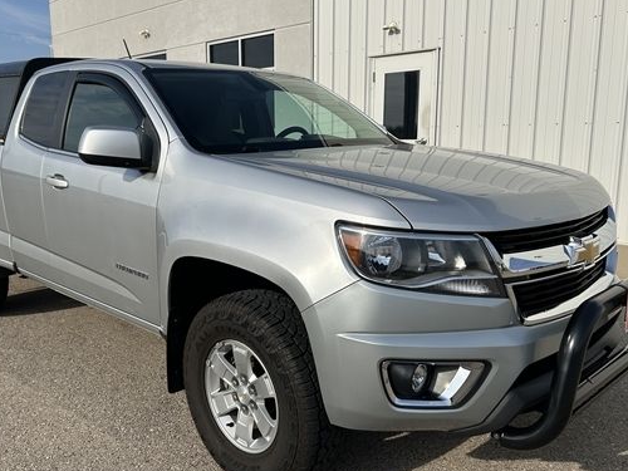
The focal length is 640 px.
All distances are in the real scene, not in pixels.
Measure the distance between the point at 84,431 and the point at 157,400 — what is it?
454 mm

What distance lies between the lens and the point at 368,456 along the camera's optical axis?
2.88 metres

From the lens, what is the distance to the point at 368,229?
7.13ft

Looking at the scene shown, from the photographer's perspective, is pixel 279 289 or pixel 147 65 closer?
pixel 279 289

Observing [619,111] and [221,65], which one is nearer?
[221,65]

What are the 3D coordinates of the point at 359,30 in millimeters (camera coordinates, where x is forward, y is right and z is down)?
(9399, 661, -2969)

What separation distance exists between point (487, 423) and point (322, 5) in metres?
8.74

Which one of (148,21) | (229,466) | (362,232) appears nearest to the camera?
(362,232)

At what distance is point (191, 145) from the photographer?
293 centimetres

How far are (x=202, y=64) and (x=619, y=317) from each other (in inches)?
104

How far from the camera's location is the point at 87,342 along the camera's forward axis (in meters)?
4.34

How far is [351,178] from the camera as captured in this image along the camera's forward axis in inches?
98.3

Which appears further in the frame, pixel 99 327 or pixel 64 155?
pixel 99 327

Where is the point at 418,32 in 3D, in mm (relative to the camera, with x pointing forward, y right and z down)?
(8682, 1396, -2715)

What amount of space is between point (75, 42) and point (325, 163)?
50.4 ft

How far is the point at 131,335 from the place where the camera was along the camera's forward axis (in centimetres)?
446

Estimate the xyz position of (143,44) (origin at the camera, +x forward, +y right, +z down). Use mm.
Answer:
(13782, -3675, -4119)

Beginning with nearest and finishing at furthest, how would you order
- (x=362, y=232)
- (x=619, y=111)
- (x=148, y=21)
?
1. (x=362, y=232)
2. (x=619, y=111)
3. (x=148, y=21)

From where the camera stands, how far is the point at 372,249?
218 cm

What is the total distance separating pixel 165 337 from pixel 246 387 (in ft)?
1.96

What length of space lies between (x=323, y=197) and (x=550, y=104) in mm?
6207

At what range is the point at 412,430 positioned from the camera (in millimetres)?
2275

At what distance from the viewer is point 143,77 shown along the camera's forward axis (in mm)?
3291
